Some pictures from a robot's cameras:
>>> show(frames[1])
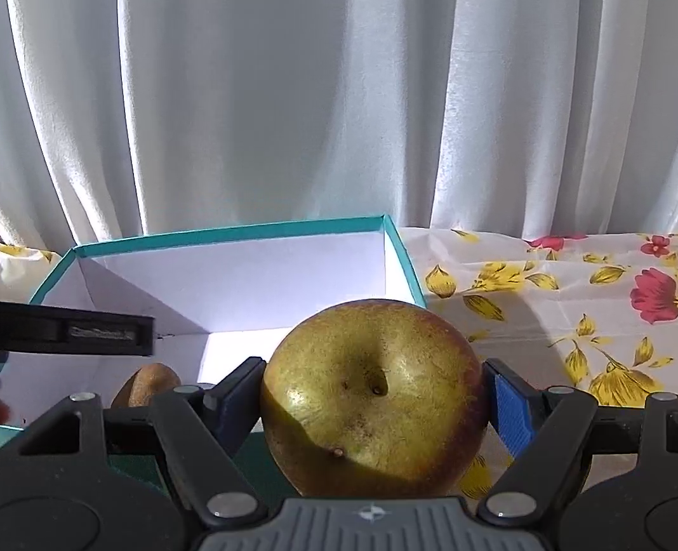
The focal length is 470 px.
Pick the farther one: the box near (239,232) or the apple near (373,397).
box

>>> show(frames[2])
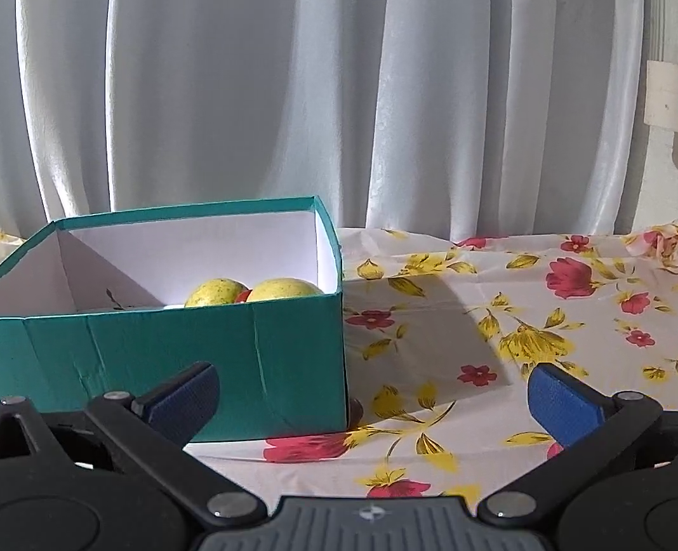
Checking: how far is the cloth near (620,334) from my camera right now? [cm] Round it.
40

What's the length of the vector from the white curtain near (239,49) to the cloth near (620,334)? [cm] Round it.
53

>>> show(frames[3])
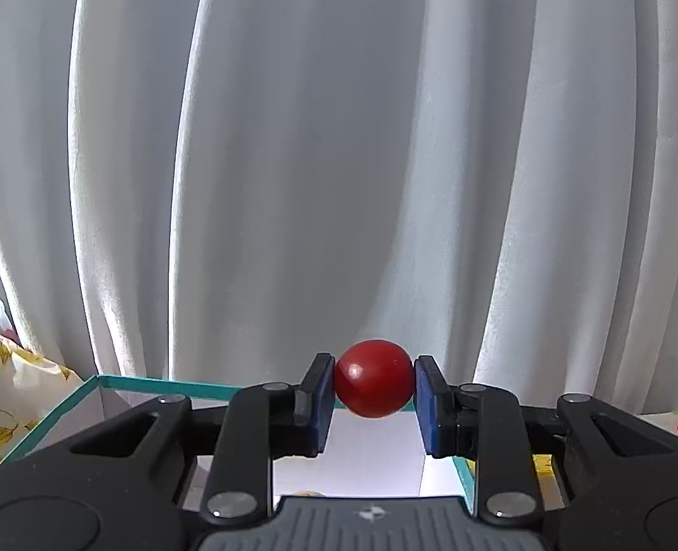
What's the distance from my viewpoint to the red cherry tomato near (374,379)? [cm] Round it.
13

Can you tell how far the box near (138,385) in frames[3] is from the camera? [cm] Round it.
36

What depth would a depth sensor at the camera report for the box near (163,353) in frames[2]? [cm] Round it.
27

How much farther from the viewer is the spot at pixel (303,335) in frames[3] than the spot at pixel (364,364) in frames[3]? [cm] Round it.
37

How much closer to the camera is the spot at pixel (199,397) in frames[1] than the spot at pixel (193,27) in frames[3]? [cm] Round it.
32

